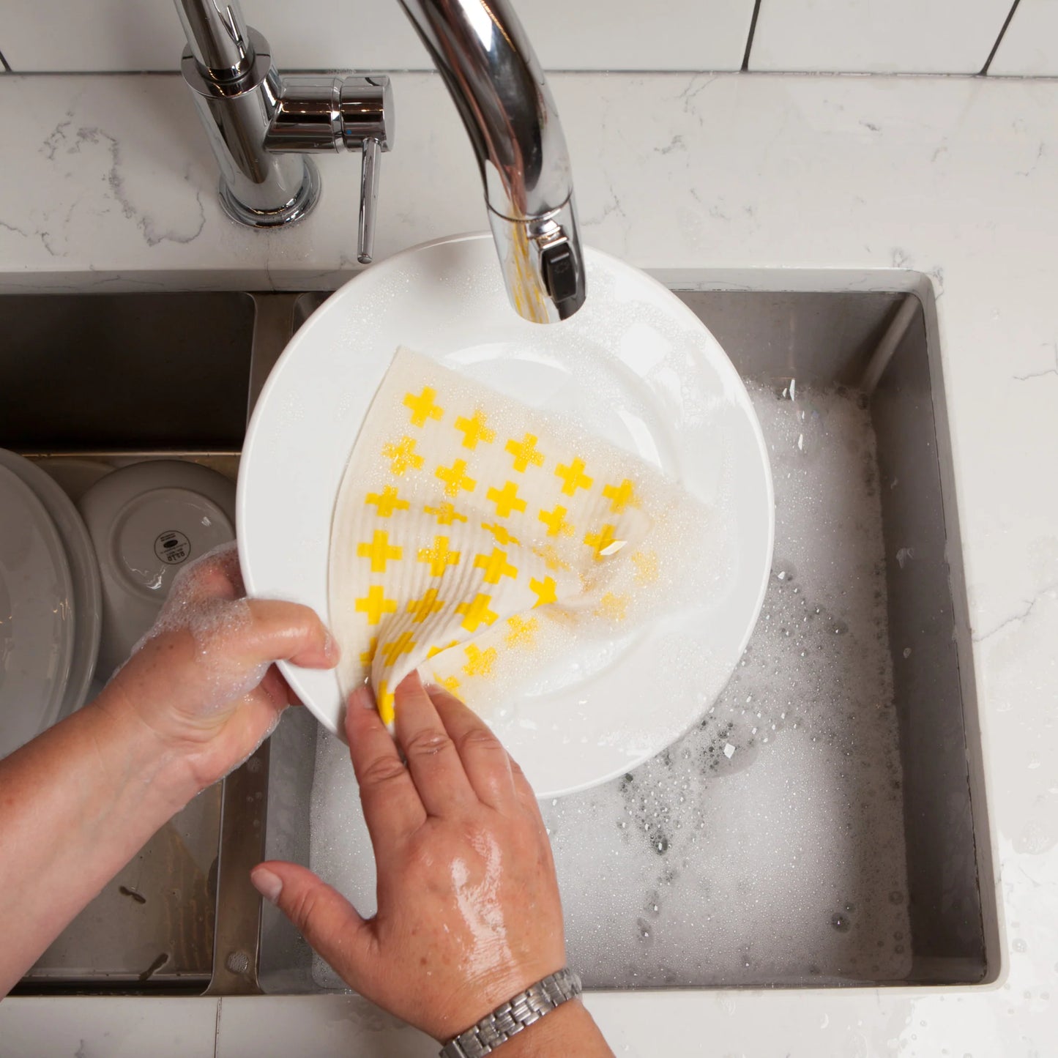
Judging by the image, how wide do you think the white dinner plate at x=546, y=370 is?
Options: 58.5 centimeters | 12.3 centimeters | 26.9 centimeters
26.9 centimeters
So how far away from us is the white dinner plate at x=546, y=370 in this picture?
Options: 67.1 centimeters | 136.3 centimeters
67.1 centimeters
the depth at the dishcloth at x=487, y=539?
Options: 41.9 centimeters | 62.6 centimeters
62.6 centimeters
